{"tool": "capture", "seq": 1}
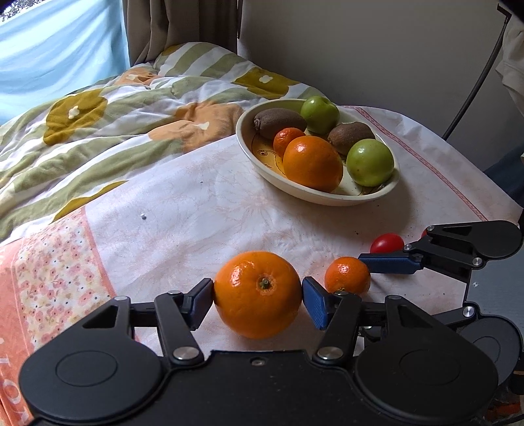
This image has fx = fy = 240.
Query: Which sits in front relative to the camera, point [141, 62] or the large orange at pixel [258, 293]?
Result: The large orange at pixel [258, 293].
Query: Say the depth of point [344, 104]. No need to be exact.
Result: 90 centimetres.
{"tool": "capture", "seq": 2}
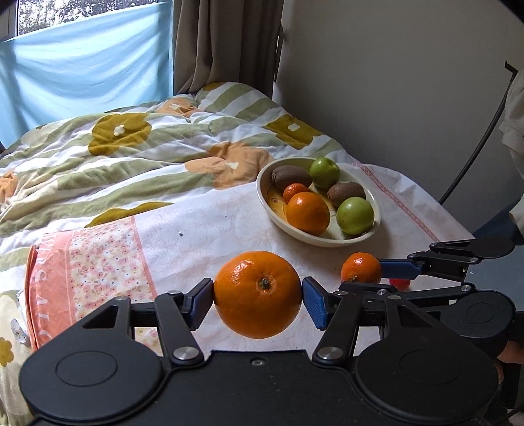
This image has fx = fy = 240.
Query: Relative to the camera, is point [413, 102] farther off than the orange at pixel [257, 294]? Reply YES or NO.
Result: YES.
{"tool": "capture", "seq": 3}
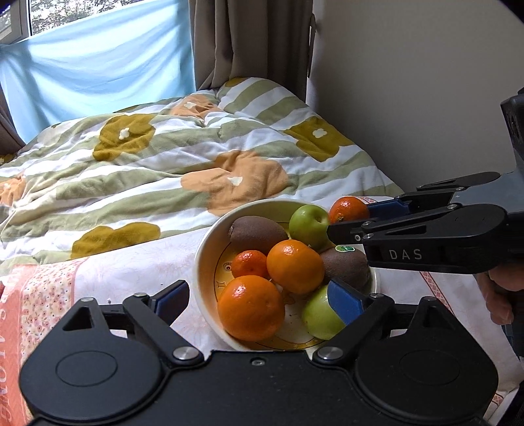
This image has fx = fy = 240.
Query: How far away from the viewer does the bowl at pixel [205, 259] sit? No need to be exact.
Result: 26 centimetres.
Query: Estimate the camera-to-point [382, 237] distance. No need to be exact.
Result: 12 centimetres.
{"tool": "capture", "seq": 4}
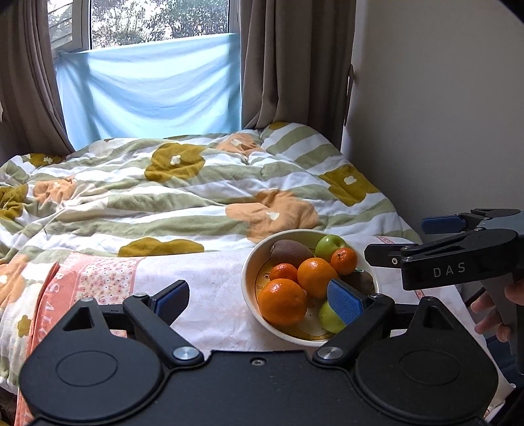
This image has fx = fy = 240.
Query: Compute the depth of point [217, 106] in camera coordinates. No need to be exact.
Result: 135 centimetres.
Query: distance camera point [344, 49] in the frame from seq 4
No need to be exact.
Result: 103 centimetres.
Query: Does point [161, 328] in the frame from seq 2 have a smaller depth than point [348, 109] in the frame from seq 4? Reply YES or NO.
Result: YES.
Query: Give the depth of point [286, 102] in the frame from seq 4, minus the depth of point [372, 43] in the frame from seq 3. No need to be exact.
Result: 42 centimetres.
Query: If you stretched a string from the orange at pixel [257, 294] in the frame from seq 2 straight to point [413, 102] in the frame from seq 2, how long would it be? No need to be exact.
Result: 99 centimetres.
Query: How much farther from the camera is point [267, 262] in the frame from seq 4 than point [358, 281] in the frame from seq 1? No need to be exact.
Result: 21 centimetres.
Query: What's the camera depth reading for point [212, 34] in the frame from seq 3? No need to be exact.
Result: 83 centimetres.
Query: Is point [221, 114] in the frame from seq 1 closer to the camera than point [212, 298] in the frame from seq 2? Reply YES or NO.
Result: NO.
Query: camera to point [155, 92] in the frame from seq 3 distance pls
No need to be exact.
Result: 113 centimetres.
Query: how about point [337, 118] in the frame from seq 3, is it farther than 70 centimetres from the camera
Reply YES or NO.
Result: YES.
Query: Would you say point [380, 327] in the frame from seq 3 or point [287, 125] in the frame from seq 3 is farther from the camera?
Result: Point [287, 125] in the frame from seq 3.
